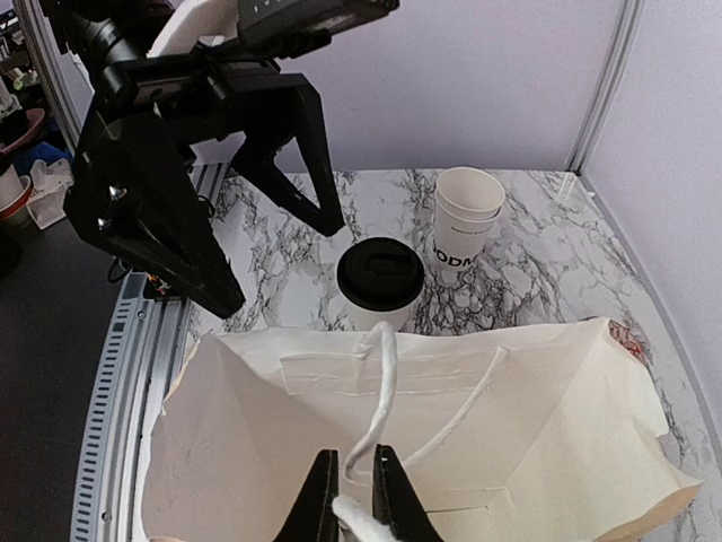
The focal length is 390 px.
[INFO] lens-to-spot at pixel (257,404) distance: 20 centimeters
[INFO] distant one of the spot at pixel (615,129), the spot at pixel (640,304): the spot at pixel (615,129)
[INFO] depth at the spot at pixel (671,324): 47 centimeters
